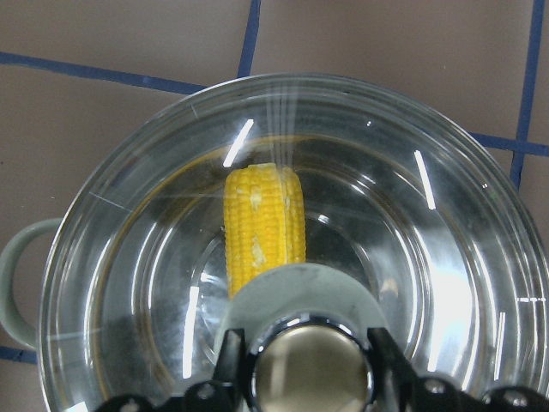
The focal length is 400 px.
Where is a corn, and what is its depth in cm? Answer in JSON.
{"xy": [262, 225], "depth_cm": 23.0}
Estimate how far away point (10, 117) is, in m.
0.321
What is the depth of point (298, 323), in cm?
13.4
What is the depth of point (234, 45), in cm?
32.9
